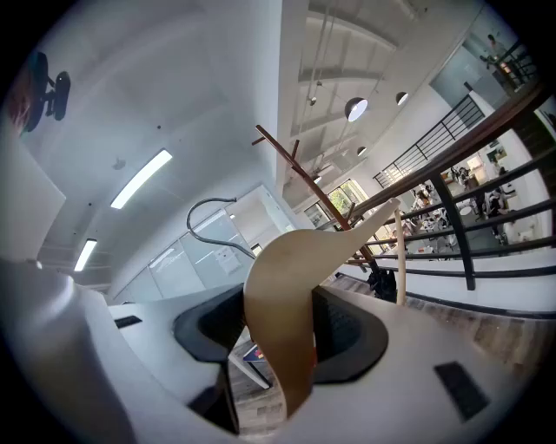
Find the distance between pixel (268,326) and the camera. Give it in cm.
7.7 centimetres
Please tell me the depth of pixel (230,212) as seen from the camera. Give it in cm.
265.5 centimetres
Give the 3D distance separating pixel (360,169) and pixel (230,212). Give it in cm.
635.2 centimetres
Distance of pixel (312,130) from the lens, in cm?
351.3 centimetres
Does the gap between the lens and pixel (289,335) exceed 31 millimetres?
yep
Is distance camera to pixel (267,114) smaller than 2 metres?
yep
